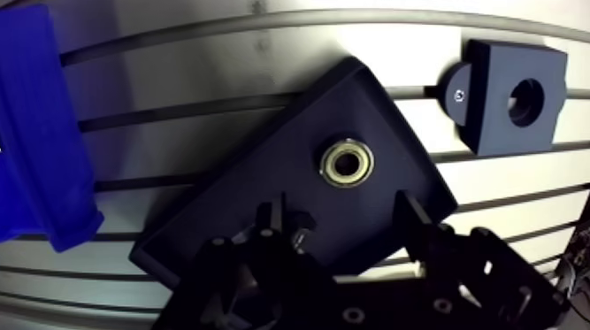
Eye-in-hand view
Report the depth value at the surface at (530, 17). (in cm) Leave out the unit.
18.2

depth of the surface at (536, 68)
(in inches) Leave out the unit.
6.9

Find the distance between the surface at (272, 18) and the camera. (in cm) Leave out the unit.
18.8

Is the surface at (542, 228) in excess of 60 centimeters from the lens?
no

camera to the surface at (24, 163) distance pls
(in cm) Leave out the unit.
14.2

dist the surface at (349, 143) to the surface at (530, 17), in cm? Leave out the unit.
16.5

